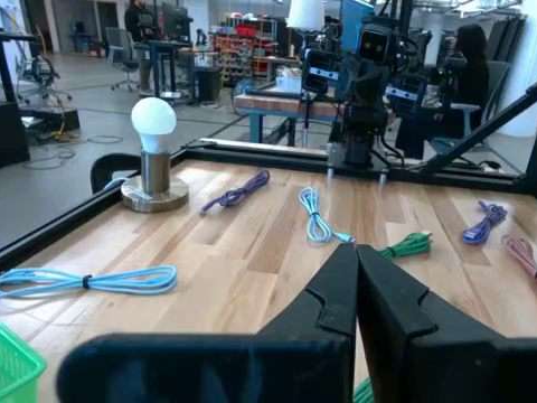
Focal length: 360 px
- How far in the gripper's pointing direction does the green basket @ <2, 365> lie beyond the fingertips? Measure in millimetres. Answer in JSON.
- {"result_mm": 94}
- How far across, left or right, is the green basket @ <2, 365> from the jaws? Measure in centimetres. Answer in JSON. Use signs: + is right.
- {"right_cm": -23}
